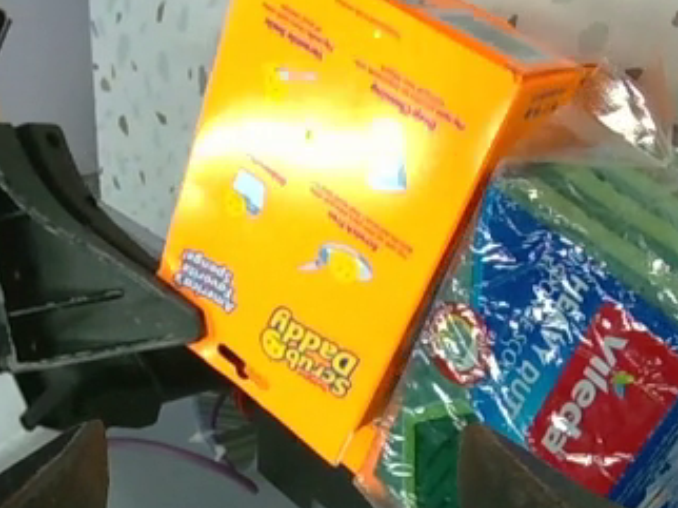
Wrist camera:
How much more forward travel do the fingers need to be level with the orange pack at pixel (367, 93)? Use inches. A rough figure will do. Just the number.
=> 5
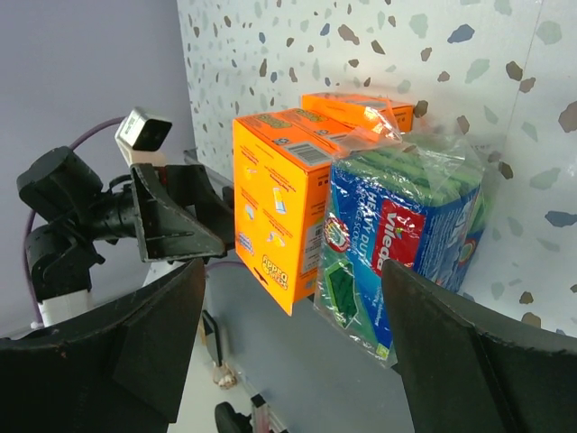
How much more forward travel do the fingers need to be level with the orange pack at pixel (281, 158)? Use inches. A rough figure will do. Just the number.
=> 4
